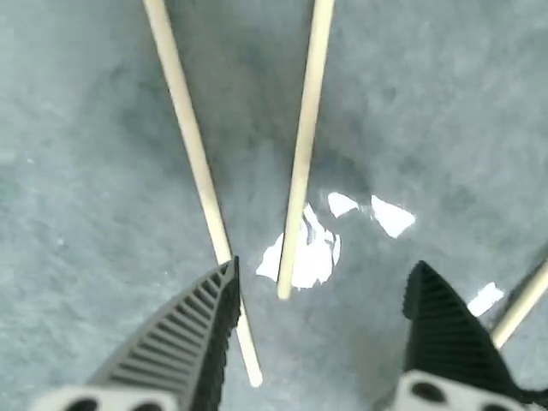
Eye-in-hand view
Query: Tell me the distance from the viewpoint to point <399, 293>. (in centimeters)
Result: 16.7
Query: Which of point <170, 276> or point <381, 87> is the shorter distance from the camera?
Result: point <381, 87>
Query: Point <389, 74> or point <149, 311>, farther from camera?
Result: point <149, 311>
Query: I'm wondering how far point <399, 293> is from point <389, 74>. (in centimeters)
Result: 9.1
